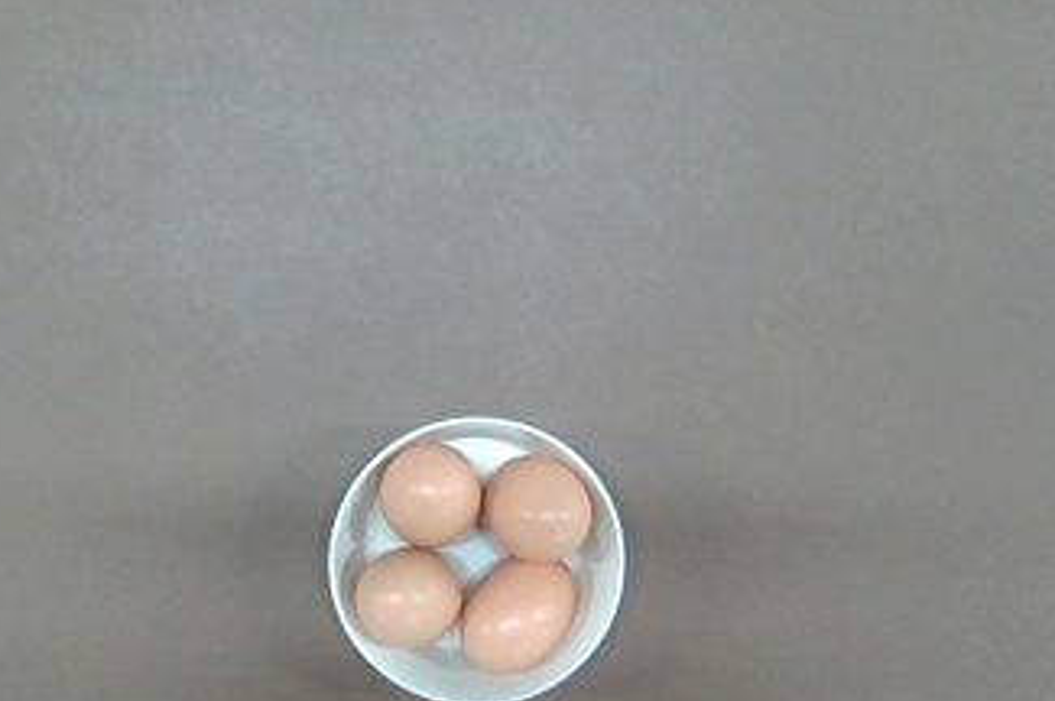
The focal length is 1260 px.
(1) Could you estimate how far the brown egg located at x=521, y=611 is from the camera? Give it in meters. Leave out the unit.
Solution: 0.500
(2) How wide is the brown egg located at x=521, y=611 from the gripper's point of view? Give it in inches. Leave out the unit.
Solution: 2.1
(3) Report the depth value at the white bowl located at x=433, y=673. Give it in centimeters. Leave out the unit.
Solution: 51.6
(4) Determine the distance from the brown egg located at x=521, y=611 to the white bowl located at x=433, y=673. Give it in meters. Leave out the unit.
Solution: 0.047
